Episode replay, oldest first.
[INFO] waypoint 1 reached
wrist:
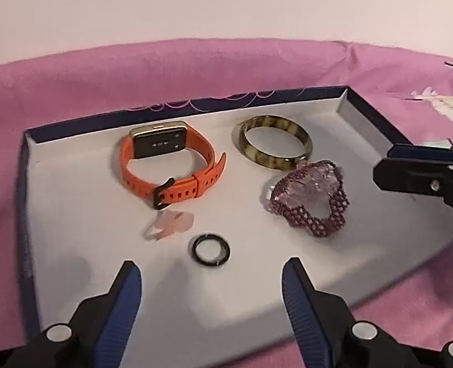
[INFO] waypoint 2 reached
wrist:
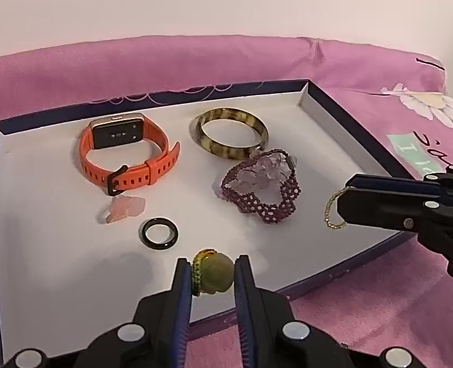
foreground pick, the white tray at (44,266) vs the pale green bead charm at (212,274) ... The pale green bead charm
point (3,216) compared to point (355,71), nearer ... Point (3,216)
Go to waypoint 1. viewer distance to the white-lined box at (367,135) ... 30.6 centimeters
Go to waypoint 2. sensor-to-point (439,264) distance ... 22.3 centimeters
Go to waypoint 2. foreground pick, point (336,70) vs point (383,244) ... Point (383,244)
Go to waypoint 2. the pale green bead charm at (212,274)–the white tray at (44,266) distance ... 10.9 centimeters
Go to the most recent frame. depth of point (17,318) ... 14.5 centimeters
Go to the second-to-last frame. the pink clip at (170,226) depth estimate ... 20.3 centimeters
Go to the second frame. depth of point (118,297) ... 16.9 centimeters
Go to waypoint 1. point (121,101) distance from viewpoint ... 31.0 centimeters
